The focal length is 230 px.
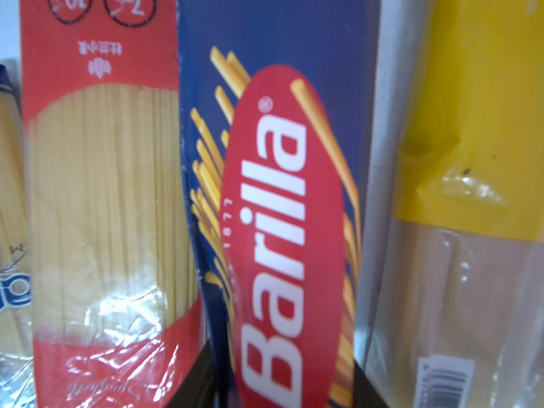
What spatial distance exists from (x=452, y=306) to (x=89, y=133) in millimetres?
161

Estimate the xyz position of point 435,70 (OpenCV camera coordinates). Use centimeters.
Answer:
(6.0, -4.6, 8.4)

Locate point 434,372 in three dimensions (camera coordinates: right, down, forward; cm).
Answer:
(6.1, 6.0, 8.7)

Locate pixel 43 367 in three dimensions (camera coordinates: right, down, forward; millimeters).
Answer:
(-110, 74, 109)

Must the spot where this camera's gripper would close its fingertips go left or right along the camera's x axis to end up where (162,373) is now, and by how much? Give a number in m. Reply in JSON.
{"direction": "left", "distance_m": 0.051}

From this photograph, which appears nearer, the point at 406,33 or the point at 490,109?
the point at 490,109

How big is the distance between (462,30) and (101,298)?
17.5 cm

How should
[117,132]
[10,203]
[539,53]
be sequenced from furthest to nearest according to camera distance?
[10,203] > [117,132] > [539,53]

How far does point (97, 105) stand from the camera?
0.320 ft

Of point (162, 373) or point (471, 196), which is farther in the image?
point (162, 373)

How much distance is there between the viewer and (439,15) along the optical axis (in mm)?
83

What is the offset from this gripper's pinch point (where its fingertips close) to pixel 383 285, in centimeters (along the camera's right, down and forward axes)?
(5.7, -1.2, 2.0)

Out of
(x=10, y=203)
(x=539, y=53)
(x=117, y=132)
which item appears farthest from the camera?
(x=10, y=203)

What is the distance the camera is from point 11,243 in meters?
0.123

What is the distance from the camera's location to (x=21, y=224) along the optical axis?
12.5cm

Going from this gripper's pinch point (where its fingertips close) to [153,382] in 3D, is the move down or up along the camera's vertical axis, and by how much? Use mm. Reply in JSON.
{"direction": "down", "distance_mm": 30}

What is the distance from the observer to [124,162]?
0.100 meters

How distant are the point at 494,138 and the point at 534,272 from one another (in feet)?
0.152

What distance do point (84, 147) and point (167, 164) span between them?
36 mm

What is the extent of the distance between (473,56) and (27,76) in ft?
0.589

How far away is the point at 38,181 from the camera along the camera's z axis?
0.105 meters

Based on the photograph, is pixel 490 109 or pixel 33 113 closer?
pixel 490 109

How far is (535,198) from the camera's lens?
3.05 inches

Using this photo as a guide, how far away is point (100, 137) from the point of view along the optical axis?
99mm

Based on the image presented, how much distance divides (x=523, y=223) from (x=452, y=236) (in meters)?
0.022

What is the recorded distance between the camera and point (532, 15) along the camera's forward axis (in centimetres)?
7.4

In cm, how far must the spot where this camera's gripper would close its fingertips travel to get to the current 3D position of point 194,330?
4.5
